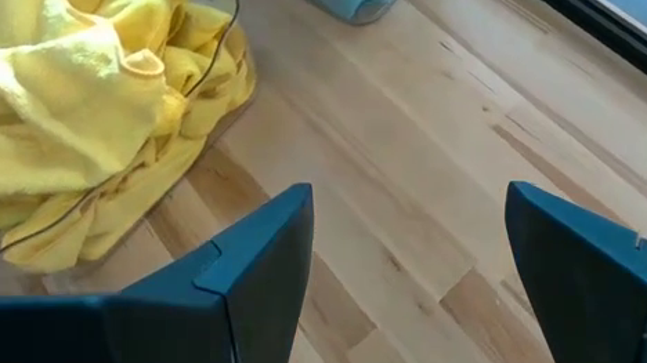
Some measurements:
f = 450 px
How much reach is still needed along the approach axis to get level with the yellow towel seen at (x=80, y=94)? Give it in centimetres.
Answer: Estimated 17.4 cm.
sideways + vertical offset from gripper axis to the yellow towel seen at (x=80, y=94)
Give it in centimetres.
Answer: The gripper should go 19.6 cm left and 2.5 cm down.
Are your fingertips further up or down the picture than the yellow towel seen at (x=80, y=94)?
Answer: The fingertips are further down in the picture.
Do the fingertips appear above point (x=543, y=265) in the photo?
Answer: Yes.
